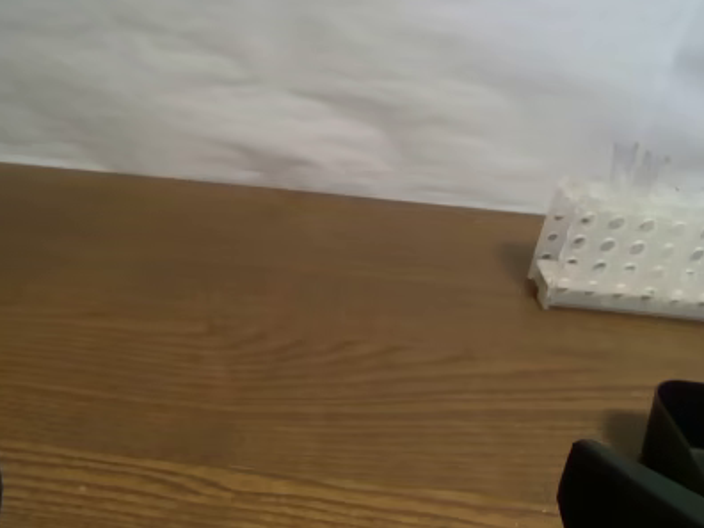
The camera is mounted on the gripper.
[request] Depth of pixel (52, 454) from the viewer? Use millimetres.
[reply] 294 mm
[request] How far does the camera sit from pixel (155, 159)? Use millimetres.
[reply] 621 mm
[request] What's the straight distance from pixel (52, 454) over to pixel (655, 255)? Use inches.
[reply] 17.3 in
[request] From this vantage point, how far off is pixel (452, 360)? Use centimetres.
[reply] 41.5 cm
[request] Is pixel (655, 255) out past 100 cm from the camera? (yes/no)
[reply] No
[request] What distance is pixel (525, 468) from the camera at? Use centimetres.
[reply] 33.8 cm
